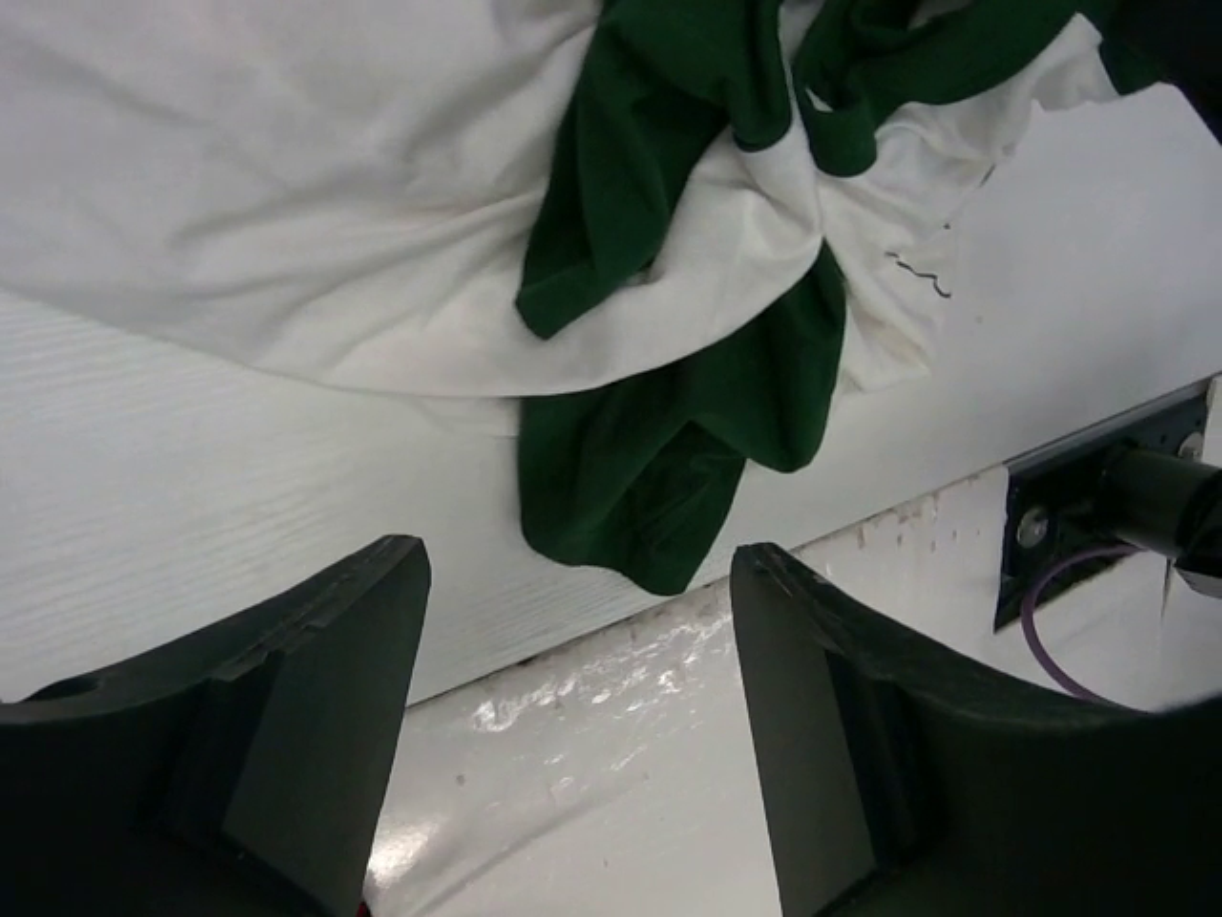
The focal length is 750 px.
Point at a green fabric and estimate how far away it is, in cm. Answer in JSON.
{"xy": [631, 467], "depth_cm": 27.9}
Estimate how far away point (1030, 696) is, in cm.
7.2
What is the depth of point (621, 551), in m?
0.323
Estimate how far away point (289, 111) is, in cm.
23.1
